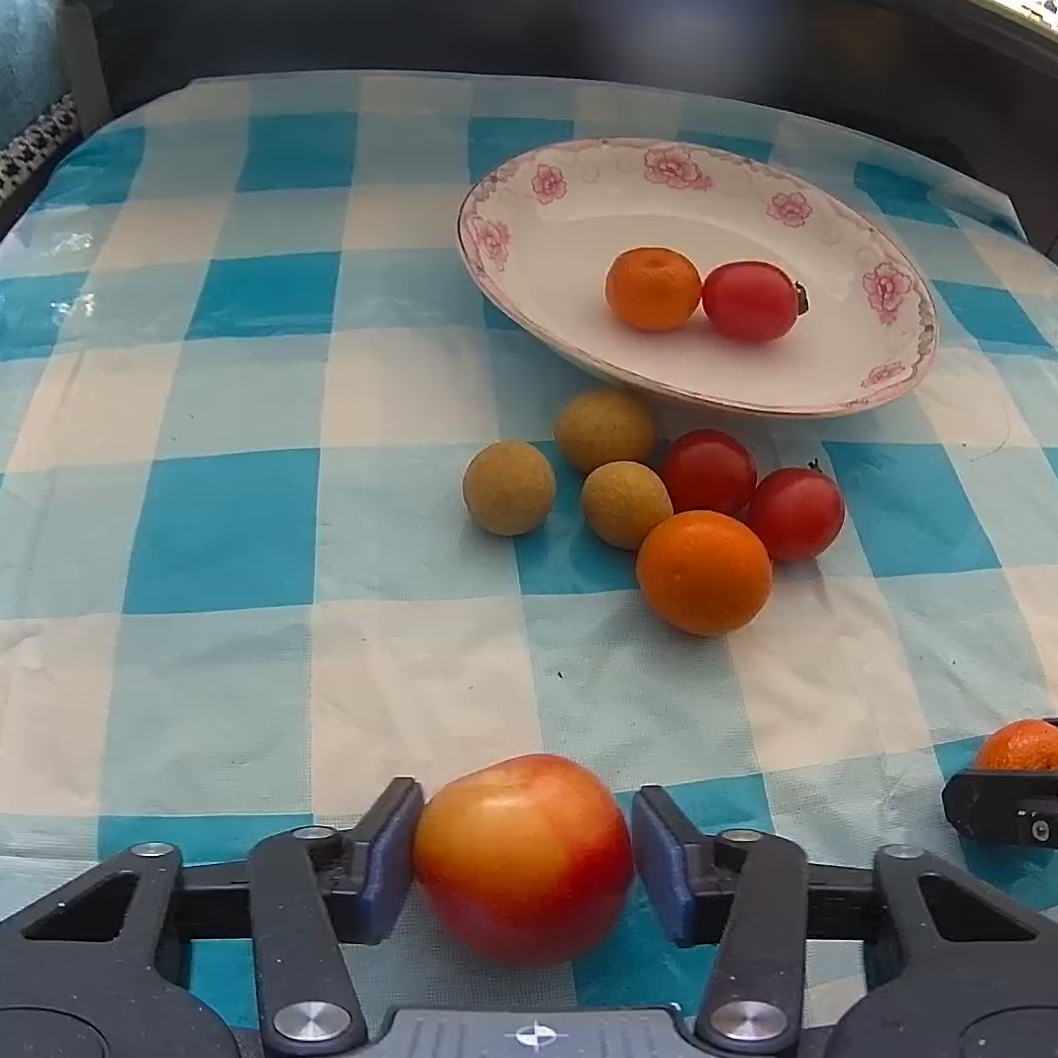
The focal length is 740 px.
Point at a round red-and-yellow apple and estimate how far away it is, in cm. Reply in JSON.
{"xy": [525, 859], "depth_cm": 12.2}
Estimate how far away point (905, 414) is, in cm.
25.4
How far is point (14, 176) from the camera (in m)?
0.259
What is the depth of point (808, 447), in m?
0.240
